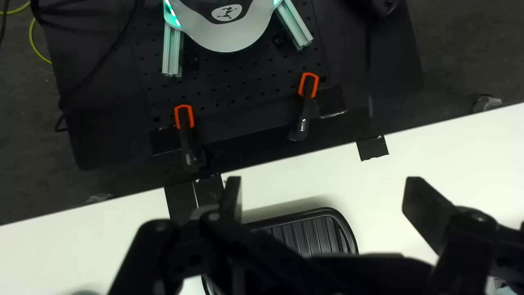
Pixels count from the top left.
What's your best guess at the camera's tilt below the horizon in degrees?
89 deg
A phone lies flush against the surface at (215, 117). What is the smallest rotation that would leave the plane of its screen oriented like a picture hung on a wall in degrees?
89 deg
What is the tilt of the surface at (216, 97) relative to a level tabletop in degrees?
3 deg
